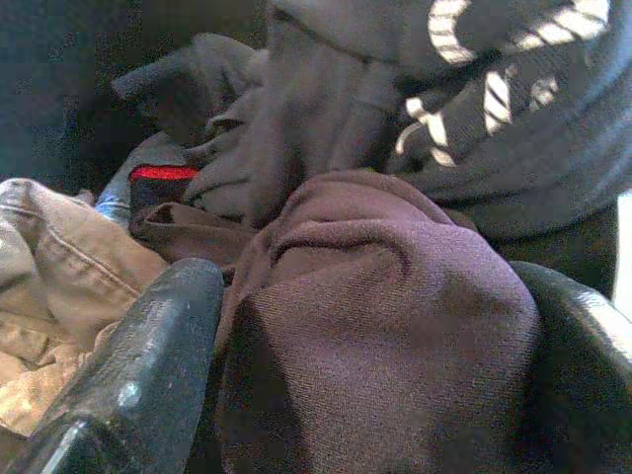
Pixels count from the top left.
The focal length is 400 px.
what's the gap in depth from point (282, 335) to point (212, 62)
Roughly 0.172 metres
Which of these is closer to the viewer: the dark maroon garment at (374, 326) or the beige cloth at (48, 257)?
The dark maroon garment
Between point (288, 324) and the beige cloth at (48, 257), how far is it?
Roughly 0.167 metres
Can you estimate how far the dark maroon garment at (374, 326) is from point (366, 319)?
Roughly 0.002 metres
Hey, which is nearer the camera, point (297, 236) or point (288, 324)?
Point (288, 324)
